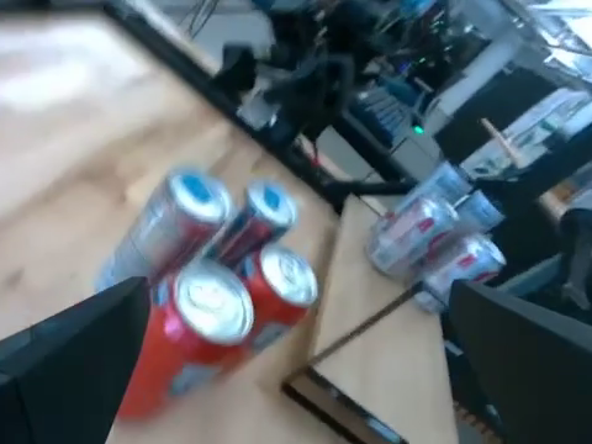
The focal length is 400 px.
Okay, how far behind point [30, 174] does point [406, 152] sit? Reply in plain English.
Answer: 700mm behind.
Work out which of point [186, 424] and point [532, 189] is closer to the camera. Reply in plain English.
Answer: The closer one is point [186, 424].
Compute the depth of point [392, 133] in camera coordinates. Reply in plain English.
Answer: The depth is 1069mm.
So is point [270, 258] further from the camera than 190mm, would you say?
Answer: Yep
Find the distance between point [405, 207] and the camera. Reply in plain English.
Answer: Point [405, 207] sits about 579mm away.
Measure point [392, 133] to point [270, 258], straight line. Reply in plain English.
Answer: Just about 857mm.
